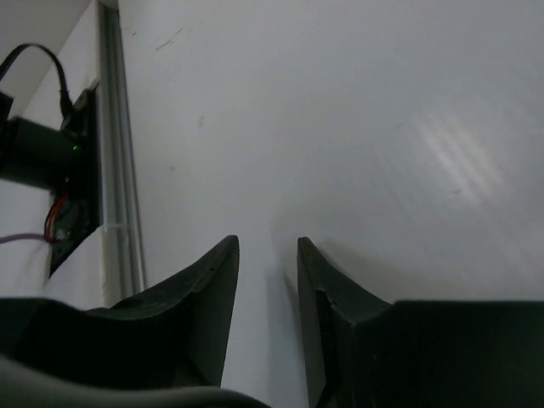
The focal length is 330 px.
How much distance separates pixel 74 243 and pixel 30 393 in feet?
1.053

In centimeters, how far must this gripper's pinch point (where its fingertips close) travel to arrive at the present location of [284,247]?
1.7

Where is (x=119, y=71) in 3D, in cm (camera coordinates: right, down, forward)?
(-18.3, -14.9, 37.8)

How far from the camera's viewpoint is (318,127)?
169 mm

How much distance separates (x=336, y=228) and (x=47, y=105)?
543 mm

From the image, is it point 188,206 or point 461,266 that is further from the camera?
point 188,206

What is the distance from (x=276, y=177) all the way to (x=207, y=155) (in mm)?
67

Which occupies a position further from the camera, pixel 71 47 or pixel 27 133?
pixel 71 47

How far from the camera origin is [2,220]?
0.525 m

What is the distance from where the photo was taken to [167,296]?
81 mm

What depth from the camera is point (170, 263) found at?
0.720 ft

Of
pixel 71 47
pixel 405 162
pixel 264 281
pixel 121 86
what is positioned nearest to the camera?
pixel 405 162

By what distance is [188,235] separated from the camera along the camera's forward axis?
215 mm

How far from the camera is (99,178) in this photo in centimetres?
31.1

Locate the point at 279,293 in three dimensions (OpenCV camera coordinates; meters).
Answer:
(0.000, 0.044, 0.158)

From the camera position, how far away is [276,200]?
0.572 ft

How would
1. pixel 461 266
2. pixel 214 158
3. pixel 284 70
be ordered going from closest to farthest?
pixel 461 266, pixel 284 70, pixel 214 158

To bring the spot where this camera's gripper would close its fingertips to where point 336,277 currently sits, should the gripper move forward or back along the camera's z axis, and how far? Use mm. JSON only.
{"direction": "back", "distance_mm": 53}

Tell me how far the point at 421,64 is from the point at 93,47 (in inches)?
17.00

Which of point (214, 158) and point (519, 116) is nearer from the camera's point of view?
point (519, 116)

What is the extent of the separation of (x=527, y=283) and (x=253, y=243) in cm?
11.7

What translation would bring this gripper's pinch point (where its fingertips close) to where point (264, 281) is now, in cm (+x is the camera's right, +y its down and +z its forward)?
(-0.1, 2.1, 1.6)

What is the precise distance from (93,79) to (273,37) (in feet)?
0.929

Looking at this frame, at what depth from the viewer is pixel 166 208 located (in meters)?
0.239

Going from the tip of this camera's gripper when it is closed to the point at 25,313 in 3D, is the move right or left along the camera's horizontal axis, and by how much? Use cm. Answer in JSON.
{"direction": "left", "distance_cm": 2.0}

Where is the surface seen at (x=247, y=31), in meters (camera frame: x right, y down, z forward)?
(-0.022, -0.119, 0.232)

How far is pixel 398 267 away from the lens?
12.7 centimetres
